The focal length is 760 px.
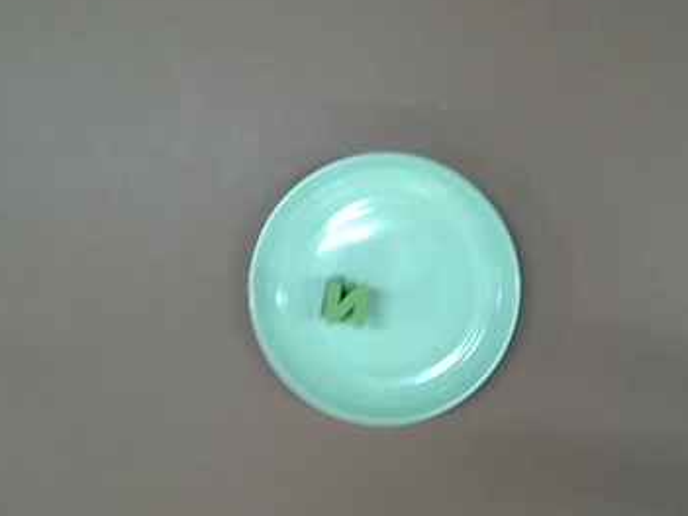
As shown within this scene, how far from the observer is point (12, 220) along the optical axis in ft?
2.031

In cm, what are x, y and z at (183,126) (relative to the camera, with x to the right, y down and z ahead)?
(-12.1, -9.9, 60.1)

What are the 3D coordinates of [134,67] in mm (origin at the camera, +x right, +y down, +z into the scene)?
(-158, -143, 605)

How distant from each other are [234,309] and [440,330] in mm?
161

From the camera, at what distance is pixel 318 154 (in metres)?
0.589

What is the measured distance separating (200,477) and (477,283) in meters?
0.268

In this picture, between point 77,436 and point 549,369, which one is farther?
point 77,436

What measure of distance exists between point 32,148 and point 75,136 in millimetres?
36

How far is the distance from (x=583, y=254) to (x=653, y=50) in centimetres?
15.8

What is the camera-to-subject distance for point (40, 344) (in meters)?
0.618

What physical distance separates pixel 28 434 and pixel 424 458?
0.319 metres

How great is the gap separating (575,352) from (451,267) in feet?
0.377

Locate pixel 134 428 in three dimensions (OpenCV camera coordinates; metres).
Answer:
(-0.166, 0.137, 0.610)

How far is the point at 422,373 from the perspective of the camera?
577 millimetres

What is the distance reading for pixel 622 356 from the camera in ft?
1.847

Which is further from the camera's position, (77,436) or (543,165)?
(77,436)

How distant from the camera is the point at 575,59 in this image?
565 millimetres

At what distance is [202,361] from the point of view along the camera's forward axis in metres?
0.602

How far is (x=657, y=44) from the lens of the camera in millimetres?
557

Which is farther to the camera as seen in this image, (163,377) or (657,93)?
(163,377)

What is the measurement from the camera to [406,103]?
58.0 cm
